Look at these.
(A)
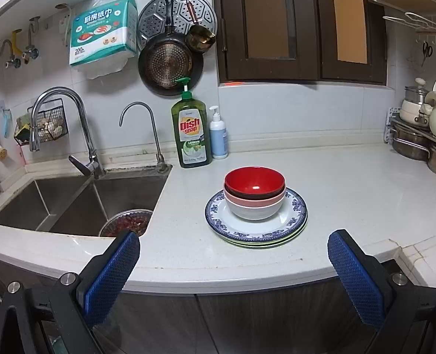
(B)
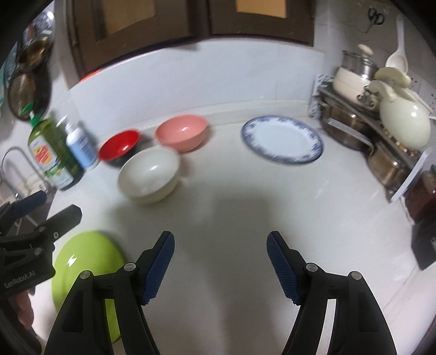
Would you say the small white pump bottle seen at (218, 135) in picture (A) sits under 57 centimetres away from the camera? No.
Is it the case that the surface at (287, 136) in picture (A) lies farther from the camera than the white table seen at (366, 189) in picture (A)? Yes.
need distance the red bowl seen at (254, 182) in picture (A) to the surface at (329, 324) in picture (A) Straight-line distance, the red bowl seen at (254, 182) in picture (A) to the surface at (329, 324) in picture (A): 46.4 centimetres.
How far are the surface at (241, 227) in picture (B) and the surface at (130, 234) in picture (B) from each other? The direct distance between the surface at (241, 227) in picture (B) and the surface at (130, 234) in picture (B) works out to 19.4 centimetres.
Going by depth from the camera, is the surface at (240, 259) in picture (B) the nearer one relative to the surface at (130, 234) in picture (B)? Yes.
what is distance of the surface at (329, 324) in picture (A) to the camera The estimated depth of the surface at (329, 324) in picture (A) from the camera is 48.2 centimetres.
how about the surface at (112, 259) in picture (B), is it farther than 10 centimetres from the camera Yes.
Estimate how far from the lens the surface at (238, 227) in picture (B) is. The surface at (238, 227) in picture (B) is at a depth of 25.9 centimetres.
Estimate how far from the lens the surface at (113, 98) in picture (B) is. The surface at (113, 98) in picture (B) appears at a camera distance of 32.5 centimetres.
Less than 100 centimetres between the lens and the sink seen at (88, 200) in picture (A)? Yes.
